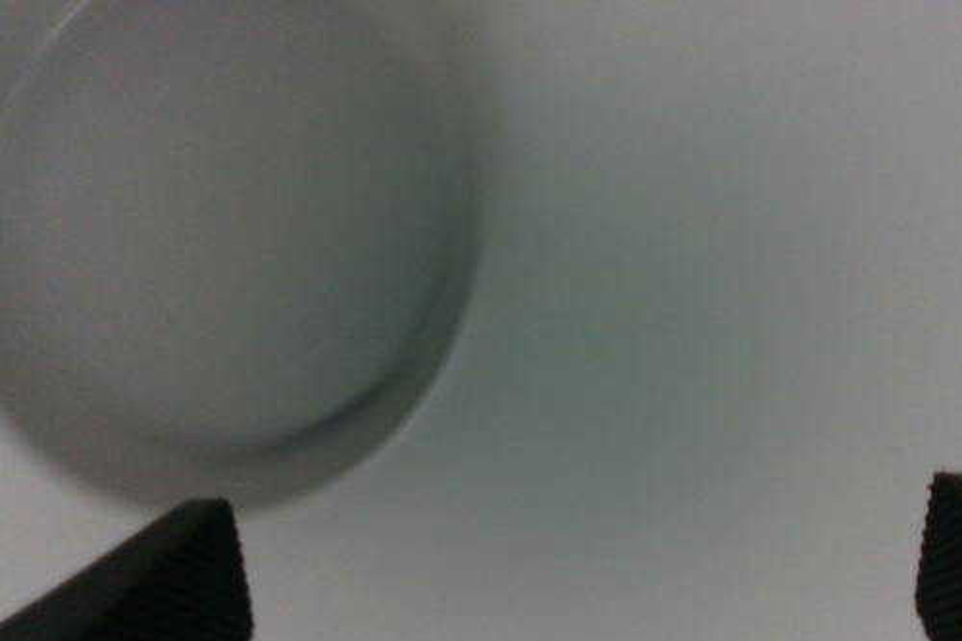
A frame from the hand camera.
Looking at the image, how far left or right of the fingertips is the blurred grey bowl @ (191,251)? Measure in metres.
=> left: 0.130 m
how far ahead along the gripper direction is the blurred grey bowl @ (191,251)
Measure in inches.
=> 7.4 in
